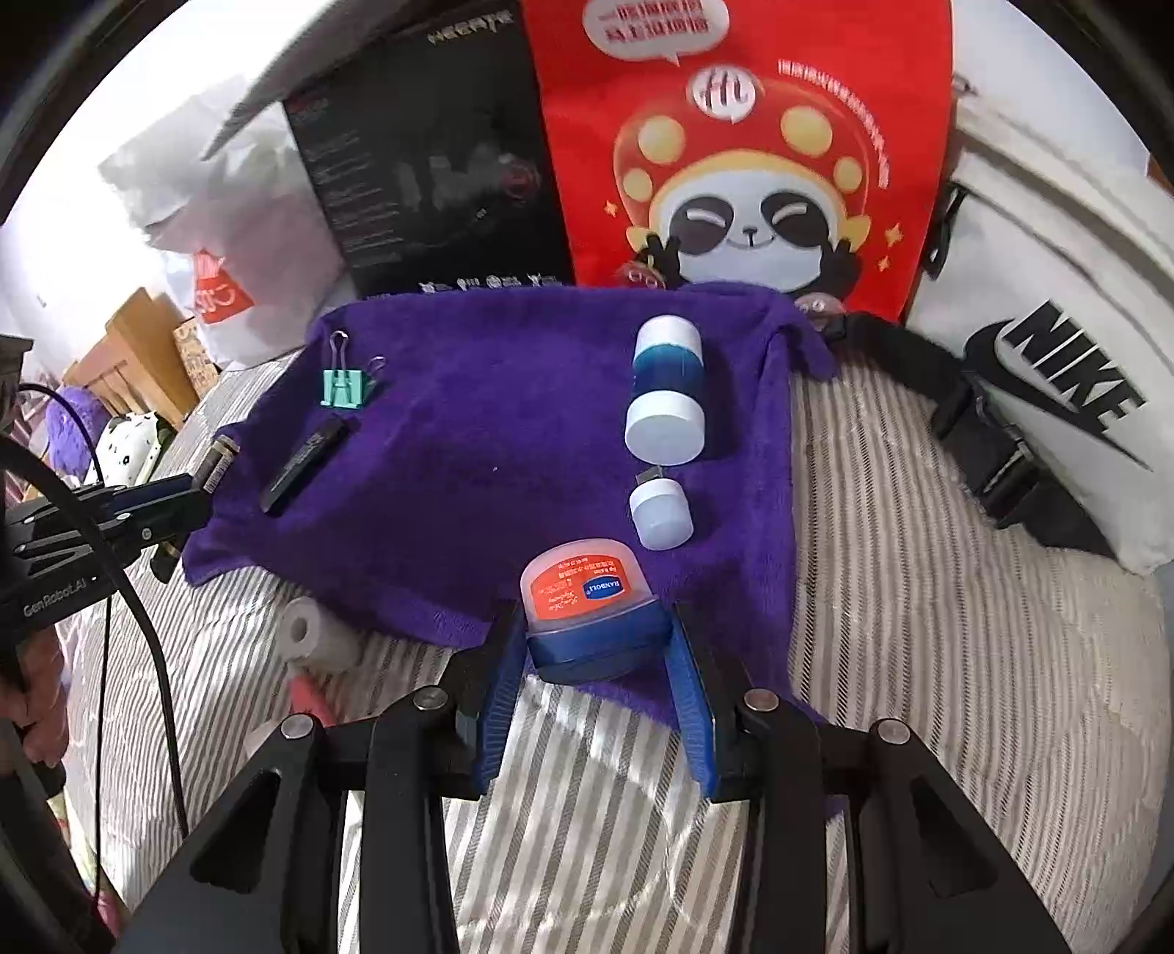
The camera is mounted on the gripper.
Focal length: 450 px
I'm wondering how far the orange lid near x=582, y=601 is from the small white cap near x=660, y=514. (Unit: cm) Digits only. 7.3
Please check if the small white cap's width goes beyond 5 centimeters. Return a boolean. False
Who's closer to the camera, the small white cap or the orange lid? orange lid
